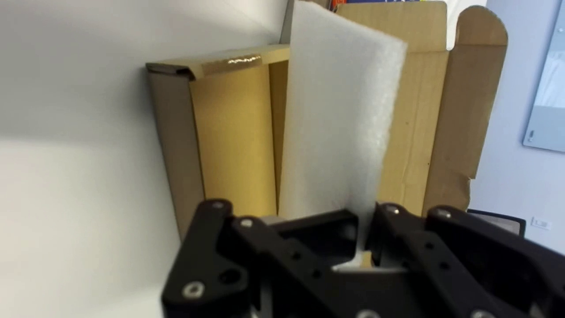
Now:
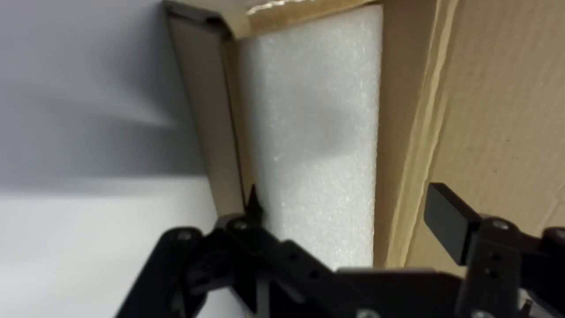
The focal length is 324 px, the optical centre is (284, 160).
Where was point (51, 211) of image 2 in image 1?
[61, 237]
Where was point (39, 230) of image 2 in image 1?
[53, 251]
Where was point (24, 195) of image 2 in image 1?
[45, 226]
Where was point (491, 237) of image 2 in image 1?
on the gripper
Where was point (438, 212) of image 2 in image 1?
on the gripper
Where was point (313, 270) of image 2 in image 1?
on the gripper
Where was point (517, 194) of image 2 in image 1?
[385, 188]
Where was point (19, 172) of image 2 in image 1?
[42, 211]
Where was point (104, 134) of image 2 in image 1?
[94, 181]
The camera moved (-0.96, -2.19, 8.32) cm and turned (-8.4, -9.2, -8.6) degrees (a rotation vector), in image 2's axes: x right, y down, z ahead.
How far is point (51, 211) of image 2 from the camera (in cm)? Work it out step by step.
In image 1: (61, 237)
Lens distortion: small
Corrected for the turn = (61, 237) rotated by (8.4, 9.2, 8.6) degrees = (129, 157)
Disparity in x = 129 − 51 = 78 px
Pixels from centre = 129 − 284 = -155 px
Depth = (focal length × move right − pixels from centre × move ahead) / disparity = (324 × (-0.96) − (-155) × 8.32) / 78 = (-311.04 − (-1289.6)) / 78 = 978.56 / 78 = 12.5 cm
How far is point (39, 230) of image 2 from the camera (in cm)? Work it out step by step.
In image 1: (53, 251)
Lens distortion: small
Corrected for the turn = (53, 251) rotated by (8.4, 9.2, 8.6) degrees = (122, 168)
Disparity in x = 122 − 39 = 83 px
Pixels from centre = 122 − 284 = -162 px
Depth = (focal length × move right − pixels from centre × move ahead) / disparity = (324 × (-0.96) − (-162) × 8.32) / 83 = (-311.04 − (-1347.84)) / 83 = 1036.8 / 83 = 12.5 cm
